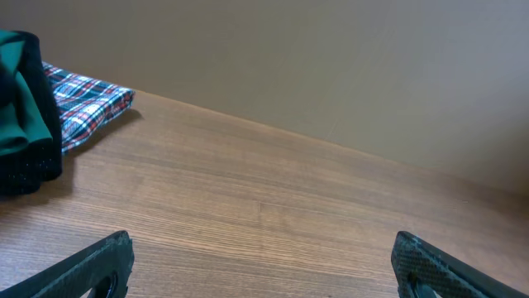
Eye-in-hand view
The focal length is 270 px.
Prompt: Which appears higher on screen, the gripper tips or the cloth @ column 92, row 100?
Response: The cloth @ column 92, row 100 is higher in the photo.

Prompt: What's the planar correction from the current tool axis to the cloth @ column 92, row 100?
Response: It's 26.0cm left and 3.8cm down in the gripper's frame.

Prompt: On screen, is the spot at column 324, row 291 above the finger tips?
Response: No.

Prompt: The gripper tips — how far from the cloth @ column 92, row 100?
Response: 41.6cm from the fingertips.

